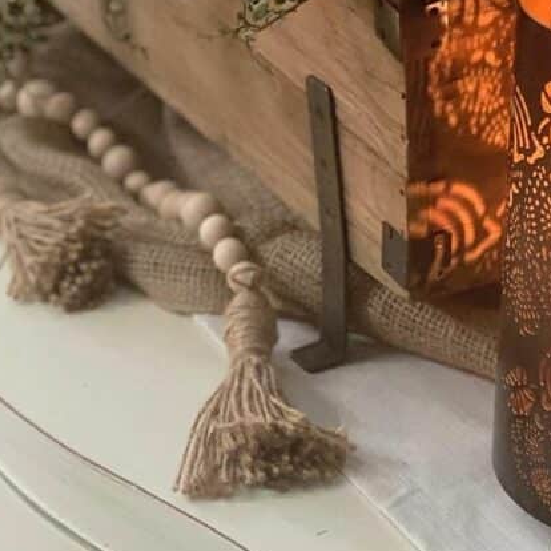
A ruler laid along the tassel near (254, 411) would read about 0.09 metres.
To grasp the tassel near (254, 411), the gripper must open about 0.06 metres.
